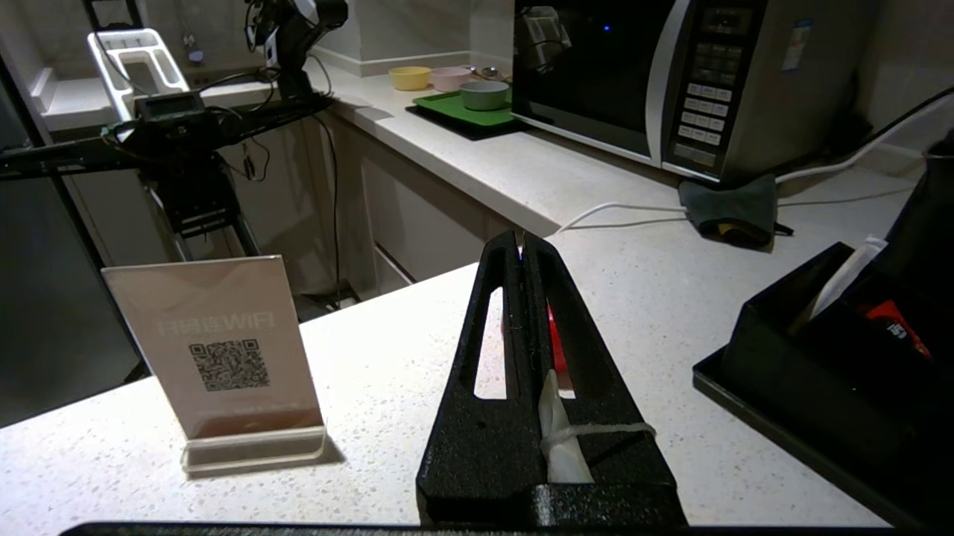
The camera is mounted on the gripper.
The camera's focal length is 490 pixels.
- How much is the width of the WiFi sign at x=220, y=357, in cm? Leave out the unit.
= 10.0
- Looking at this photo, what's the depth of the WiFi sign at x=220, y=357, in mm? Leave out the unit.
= 324
